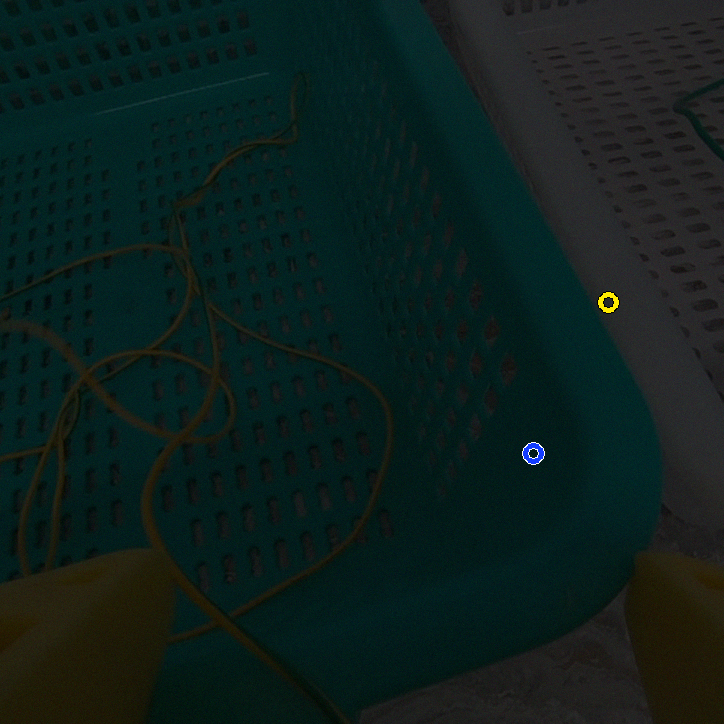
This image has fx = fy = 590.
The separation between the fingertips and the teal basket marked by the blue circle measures 45 mm.
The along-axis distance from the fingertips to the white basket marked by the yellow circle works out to 40 mm.
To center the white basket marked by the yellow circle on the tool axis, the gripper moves 41 mm to the right and 33 mm up.
